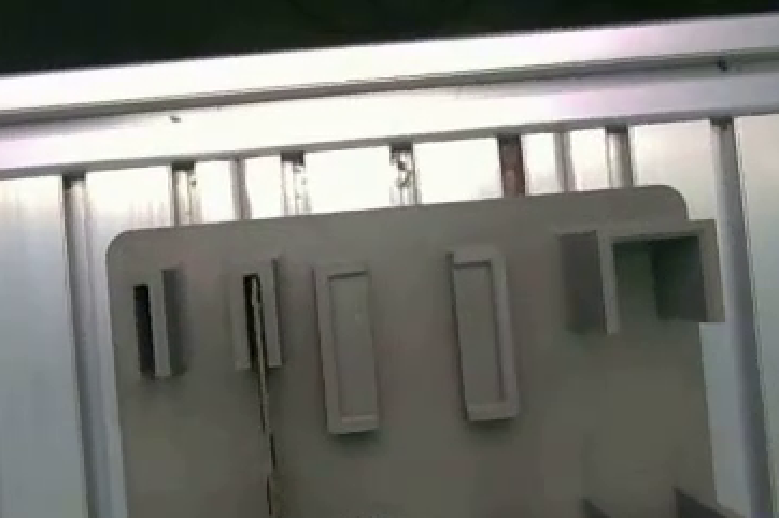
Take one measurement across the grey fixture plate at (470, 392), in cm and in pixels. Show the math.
True size ~ 20.4 cm
Edges: (126, 452), (703, 406)
Size in pixels = sqrt((703 - 126)**2 + (452 - 406)**2) = 579 px
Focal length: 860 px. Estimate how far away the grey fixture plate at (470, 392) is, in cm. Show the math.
Distance from the camera = focal length * true size / size in pixels = 860 * 20.4 / 579 = 30.3 cm
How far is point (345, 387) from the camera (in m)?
0.290
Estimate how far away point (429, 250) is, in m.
0.301
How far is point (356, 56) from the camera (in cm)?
31.2
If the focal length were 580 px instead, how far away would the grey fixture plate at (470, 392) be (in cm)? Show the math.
Distance from the camera = focal length * true size / size in pixels = 580 * 20.4 / 579 = 20.4 cm
